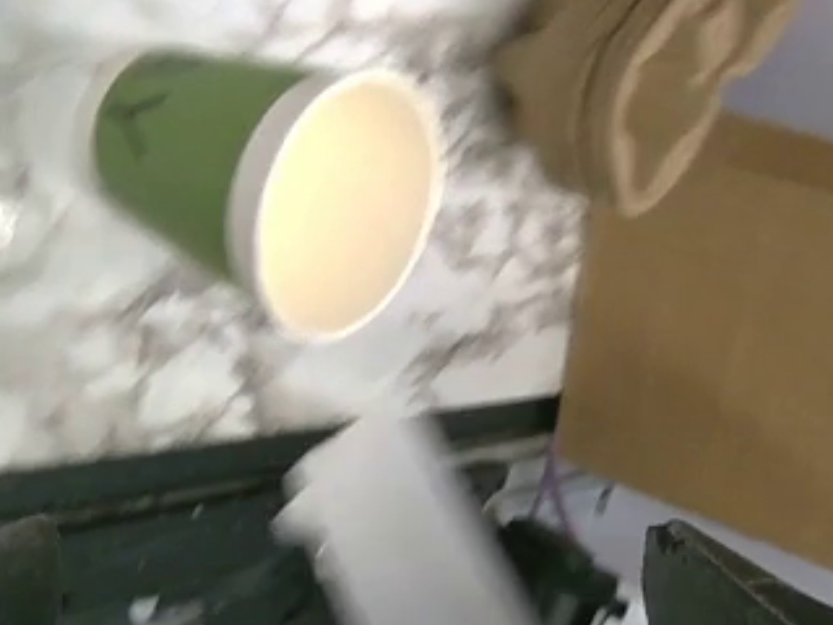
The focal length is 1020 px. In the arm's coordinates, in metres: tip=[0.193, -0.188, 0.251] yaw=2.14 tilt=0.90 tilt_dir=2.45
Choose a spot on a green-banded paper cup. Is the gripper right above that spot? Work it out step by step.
Green-banded paper cup: pixel (292, 175)
Going straight down, the gripper lands at: (351, 536)
Error right in the picture: about 0.124 m (measured parallel to the ground, though from here the point appears left of the landing spot)
Error up in the picture: about -0.023 m (measured parallel to the ground, though from here the point appears above the landing spot)
Picture right, in the arm's axes = (cos(yaw), sin(yaw)) = (cos(2.14), sin(2.14)) = (-0.539, 0.842)
Picture up, in the arm's axes = (-sin(yaw), cos(yaw)) = (-0.842, -0.539)
Move = error right * picture right + error up * picture up = 0.124 * (-0.539, 0.842) + (-0.023) * (-0.842, -0.539) = (-0.047, 0.117) m
Goal = tip + move = (0.193, -0.188) + (-0.047, 0.117) = (0.146, -0.071) m
Length of the move = sqrt((-0.047)^2 + 0.117^2) = 0.126 m
Lined up (within 0.02 m)? 0.126 >= 0.02, so no
